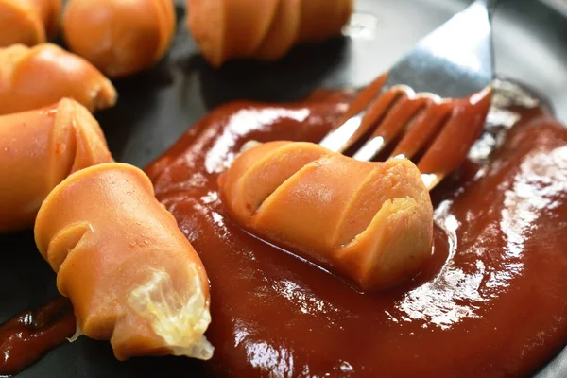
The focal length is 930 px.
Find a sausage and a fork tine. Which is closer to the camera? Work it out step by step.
Sausage: pixel (334, 210), depth: about 17.4 cm
Fork tine: pixel (455, 137), depth: about 20.4 cm
Compare the depths: 17.4 < 20.4
Closer: sausage
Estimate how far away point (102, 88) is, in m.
0.215
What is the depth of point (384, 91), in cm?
21.8
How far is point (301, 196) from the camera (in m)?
0.178
